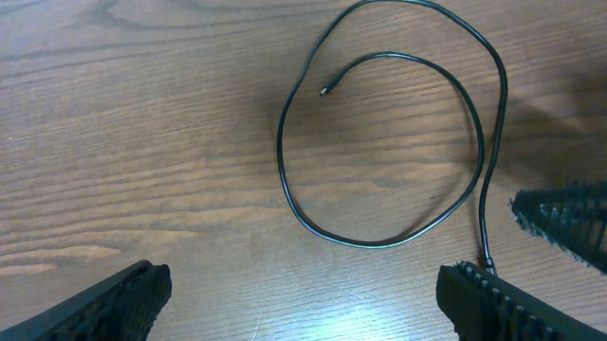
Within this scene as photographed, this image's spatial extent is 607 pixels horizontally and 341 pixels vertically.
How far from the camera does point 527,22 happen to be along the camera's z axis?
30.5cm

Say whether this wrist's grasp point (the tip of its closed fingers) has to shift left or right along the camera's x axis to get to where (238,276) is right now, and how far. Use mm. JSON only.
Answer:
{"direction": "left", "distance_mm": 59}

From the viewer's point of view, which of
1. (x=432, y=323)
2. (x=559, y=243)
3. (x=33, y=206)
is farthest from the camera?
(x=33, y=206)

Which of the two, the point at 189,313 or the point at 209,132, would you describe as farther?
the point at 209,132

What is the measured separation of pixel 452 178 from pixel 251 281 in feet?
0.666

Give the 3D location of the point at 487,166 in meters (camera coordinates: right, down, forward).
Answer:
(0.167, -0.005, 0.281)

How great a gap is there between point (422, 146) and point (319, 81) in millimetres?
116

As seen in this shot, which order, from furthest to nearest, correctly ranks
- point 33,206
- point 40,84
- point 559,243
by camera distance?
1. point 40,84
2. point 33,206
3. point 559,243

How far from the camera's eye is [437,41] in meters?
0.305

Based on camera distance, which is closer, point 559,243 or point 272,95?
point 559,243

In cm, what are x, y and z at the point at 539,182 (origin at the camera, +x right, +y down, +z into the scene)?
(21.1, 1.0, 27.6)

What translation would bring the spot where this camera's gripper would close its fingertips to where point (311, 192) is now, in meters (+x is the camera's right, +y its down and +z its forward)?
(0.006, -0.014, 0.187)

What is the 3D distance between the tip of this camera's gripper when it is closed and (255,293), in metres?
0.193

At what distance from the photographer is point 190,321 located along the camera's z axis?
0.266 m

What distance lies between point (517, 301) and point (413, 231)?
210mm

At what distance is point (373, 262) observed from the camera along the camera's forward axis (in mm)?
269

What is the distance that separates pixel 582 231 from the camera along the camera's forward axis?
0.170 m

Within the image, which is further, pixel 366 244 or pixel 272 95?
pixel 272 95

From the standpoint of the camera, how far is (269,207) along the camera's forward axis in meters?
0.282

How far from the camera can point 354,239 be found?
27.4cm

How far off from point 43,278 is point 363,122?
1.077ft

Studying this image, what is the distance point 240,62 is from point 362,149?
150mm

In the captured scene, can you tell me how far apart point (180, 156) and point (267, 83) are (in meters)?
0.110

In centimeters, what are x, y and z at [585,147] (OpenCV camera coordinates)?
(25.7, -2.2, 28.0)

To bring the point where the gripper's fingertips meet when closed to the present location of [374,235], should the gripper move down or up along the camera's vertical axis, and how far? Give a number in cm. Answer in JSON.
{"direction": "down", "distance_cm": 2.3}

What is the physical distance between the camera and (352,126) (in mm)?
292

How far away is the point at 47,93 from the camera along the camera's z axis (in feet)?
1.023
